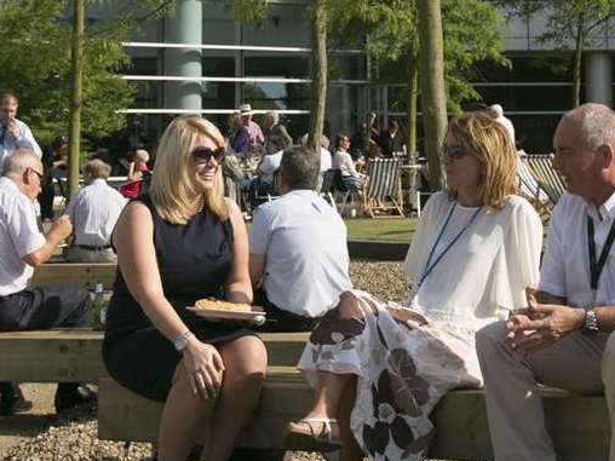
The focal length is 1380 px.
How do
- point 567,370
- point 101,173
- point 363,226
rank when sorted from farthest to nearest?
point 363,226
point 101,173
point 567,370

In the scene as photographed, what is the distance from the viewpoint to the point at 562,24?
34760 mm

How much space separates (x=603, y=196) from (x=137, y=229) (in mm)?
1822

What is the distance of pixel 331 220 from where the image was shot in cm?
696

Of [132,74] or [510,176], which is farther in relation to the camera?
[132,74]

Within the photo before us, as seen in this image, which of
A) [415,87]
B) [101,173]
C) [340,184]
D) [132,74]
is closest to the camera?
[101,173]

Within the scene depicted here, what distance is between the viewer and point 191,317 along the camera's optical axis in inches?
215

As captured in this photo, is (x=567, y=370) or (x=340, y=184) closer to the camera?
(x=567, y=370)

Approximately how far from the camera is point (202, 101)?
3717 centimetres

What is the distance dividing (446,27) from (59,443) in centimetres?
2560

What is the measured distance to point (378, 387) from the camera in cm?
509

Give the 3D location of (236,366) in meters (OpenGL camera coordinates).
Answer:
(-0.27, -0.52, -5.32)

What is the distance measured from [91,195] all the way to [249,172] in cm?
1031

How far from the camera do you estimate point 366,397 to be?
5.08 meters

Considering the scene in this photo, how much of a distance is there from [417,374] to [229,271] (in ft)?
3.36

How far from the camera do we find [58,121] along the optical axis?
2886 cm

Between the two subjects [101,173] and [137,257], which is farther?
[101,173]

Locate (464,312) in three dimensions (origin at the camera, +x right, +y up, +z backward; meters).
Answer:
(0.60, -0.31, -5.25)

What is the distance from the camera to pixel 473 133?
5335 mm

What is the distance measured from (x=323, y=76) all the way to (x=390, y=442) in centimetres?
1448

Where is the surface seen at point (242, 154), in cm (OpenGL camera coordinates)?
(-104, 123, -2231)

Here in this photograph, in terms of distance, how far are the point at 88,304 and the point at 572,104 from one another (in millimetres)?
32949

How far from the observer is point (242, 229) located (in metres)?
5.78
